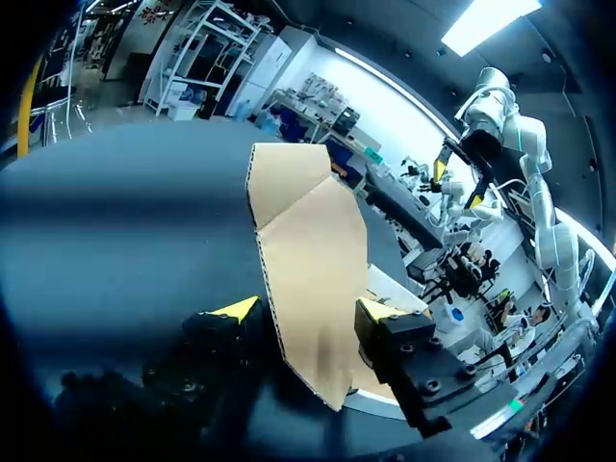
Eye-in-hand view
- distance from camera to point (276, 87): 3.87 m
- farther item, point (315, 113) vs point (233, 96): point (315, 113)
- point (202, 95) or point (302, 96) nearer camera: point (202, 95)
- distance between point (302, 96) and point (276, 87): 0.69 m
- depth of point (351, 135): 4.39 m
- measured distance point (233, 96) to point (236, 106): 0.23 m
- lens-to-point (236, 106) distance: 3.30 m
